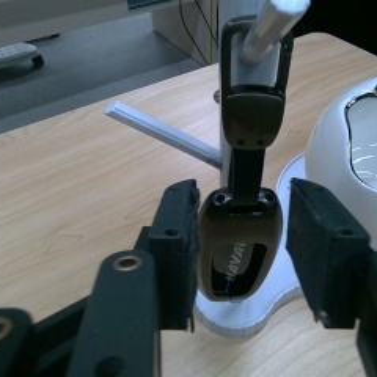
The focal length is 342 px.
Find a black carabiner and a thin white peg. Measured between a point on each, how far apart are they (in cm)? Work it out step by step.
Black carabiner: pixel (255, 77), depth ~ 10.7 cm
Thin white peg: pixel (162, 134), depth ~ 13.7 cm
Gap in the image plane ~ 3.6 cm
Depth gap = 13.7 - 10.7 = 3.0 cm
Distance = sqrt(gap in the image plane**2 + depth gap**2) = sqrt(3.6**2 + 3.0**2) = 4.7 cm
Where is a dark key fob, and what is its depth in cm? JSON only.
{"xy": [238, 252], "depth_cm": 15.7}
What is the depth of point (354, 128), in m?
0.273
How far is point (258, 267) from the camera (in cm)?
17.0
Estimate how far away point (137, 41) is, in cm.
185.9
